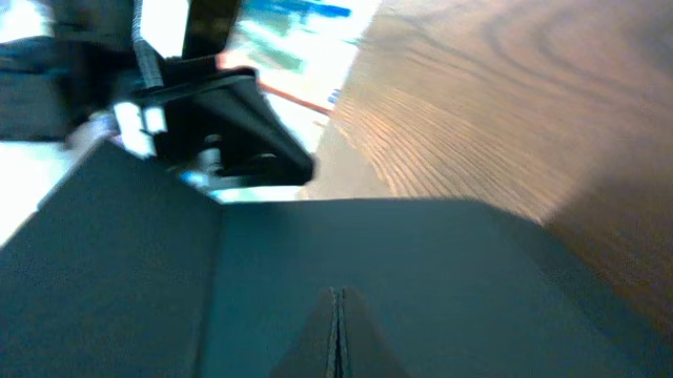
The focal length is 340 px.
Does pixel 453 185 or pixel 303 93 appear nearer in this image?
pixel 453 185

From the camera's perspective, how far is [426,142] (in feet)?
1.578

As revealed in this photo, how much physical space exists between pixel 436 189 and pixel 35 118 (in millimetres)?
395

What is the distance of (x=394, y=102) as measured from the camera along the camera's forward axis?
607 mm

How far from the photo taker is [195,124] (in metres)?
0.207

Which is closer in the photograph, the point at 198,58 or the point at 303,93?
the point at 198,58

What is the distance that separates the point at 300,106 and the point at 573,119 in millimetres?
994

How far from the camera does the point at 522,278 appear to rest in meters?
0.197

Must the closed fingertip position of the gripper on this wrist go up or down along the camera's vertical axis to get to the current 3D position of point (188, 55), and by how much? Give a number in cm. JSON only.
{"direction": "up", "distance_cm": 11.2}

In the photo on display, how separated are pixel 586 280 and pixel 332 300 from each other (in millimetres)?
214

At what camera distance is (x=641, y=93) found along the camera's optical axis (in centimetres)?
24.6

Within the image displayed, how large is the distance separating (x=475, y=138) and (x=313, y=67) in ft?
2.845

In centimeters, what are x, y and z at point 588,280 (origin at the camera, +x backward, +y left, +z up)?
(-22.0, -16.6, -6.1)

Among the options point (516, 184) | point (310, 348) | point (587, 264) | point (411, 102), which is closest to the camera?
point (310, 348)

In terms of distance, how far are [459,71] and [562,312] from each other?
0.358 meters

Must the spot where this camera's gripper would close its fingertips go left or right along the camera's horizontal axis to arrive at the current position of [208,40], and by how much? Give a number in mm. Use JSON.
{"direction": "left", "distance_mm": 73}

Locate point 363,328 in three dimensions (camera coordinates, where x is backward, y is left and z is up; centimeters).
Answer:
(-7.1, -0.6, -3.0)

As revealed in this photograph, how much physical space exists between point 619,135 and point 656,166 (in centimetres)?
3.5

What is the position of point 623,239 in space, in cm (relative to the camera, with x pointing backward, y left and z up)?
(-23.2, -19.9, -3.6)

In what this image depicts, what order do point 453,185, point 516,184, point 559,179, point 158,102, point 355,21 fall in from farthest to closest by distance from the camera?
point 355,21, point 453,185, point 516,184, point 559,179, point 158,102

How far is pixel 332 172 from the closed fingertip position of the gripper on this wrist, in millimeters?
708

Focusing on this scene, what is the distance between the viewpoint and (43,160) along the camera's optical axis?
10.05 inches

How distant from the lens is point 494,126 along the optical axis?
37.1cm

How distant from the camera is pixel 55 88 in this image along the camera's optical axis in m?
0.228

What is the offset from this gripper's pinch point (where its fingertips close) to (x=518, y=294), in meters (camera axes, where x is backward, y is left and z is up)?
(-0.091, -0.102, -0.024)

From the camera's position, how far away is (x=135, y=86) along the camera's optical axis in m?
0.232
